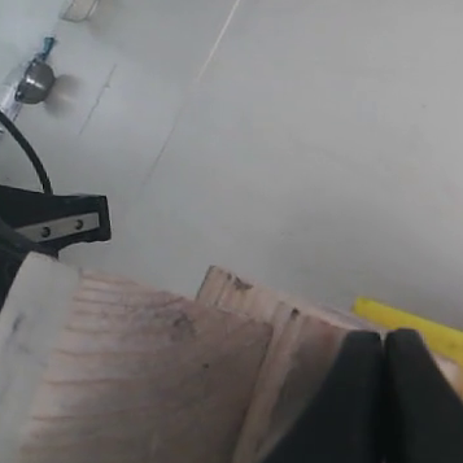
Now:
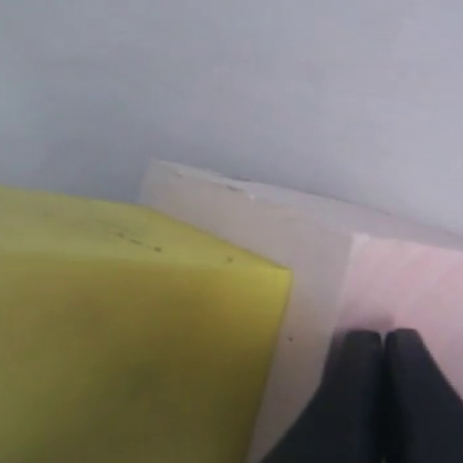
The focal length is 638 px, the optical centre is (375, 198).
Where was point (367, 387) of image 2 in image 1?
on the gripper
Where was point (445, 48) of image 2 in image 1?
out of view
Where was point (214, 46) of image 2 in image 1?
out of view
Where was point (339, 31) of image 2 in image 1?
out of view
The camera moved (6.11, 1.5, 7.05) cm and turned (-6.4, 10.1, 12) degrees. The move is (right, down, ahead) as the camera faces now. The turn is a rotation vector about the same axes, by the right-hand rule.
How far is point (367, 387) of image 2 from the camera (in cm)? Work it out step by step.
In image 1: it moves with the camera, so can't triangulate
Depth ≈ 9.4 cm
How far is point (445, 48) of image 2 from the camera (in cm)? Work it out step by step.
In image 1: out of view, so can't triangulate
Depth ≈ 21.4 cm
